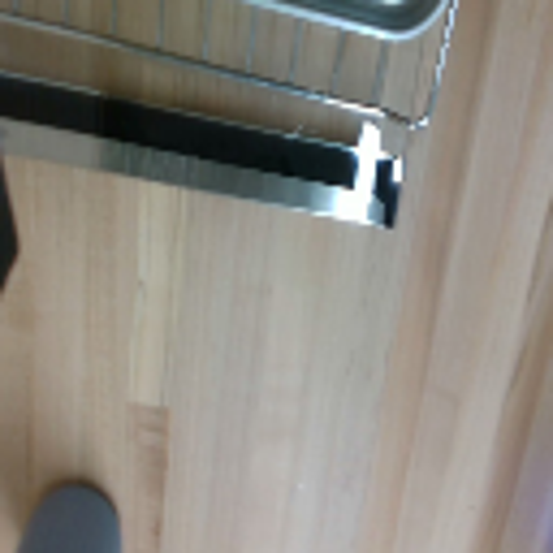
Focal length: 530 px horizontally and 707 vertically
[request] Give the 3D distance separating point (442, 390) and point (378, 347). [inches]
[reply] Measured point to point, point (442, 390) and point (378, 347) are 2.3 in apart.
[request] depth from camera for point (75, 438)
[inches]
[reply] In this image, the depth of point (75, 438) is roughly 15.7 in.
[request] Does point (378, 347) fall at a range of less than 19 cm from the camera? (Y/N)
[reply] N.
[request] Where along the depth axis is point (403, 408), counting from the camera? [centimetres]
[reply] The estimated depth of point (403, 408) from the camera is 40.4 cm.
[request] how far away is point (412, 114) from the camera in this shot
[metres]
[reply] From the viewpoint of this photo, point (412, 114) is 0.343 m away.
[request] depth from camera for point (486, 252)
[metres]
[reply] Point (486, 252) lies at roughly 0.373 m from the camera.
